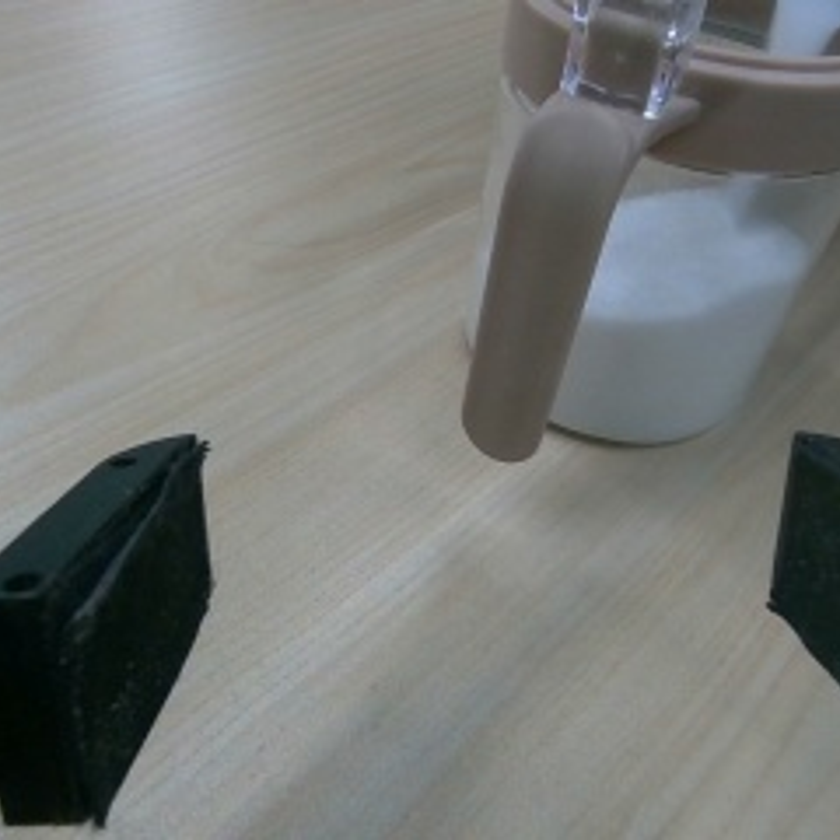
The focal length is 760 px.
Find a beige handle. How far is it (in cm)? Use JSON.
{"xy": [586, 138], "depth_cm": 11.5}
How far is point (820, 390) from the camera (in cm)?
21.4
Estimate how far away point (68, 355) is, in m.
0.198
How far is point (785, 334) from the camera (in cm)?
23.0
